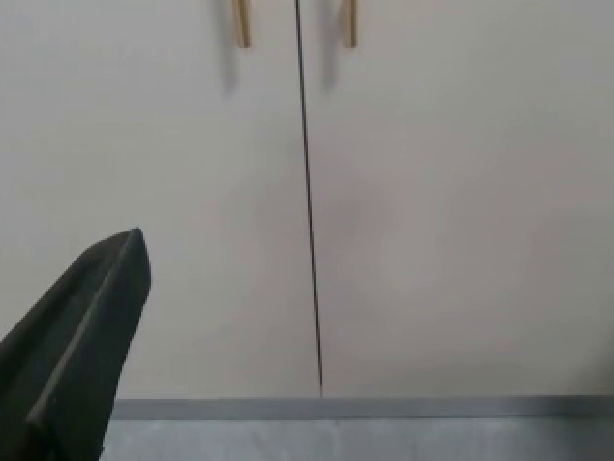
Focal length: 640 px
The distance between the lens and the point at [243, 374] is 772 millimeters.
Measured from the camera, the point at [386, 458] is 858 millimeters away.
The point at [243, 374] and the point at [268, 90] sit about 371 millimeters from each other.
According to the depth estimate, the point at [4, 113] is 568 millimeters from the camera.
